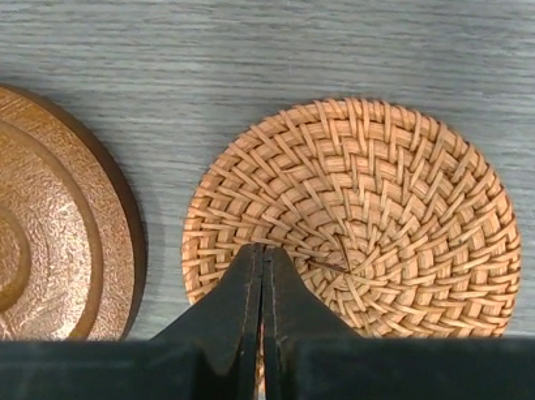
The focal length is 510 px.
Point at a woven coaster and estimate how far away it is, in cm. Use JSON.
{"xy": [390, 215], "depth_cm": 14.5}
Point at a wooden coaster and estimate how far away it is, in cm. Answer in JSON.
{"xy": [3, 235], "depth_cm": 15.8}
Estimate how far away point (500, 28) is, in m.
0.140
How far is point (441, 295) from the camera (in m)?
0.146
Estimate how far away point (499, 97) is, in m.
0.143
